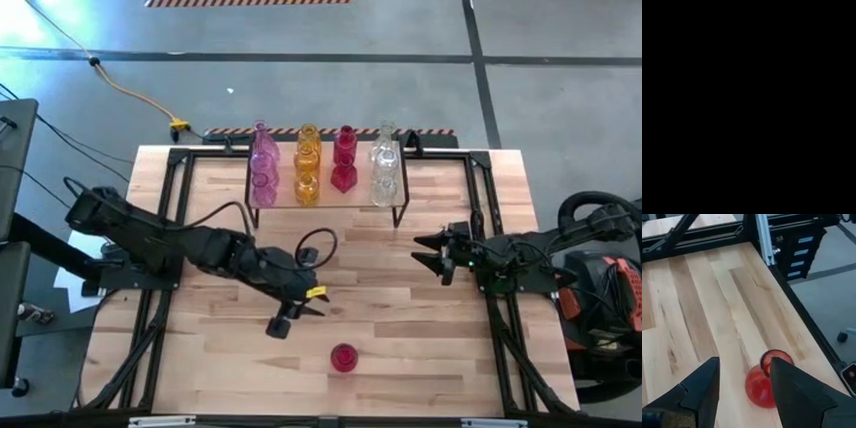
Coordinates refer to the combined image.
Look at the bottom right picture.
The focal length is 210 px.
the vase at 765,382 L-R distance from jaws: 4 cm to the right
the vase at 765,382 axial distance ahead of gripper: 16 cm
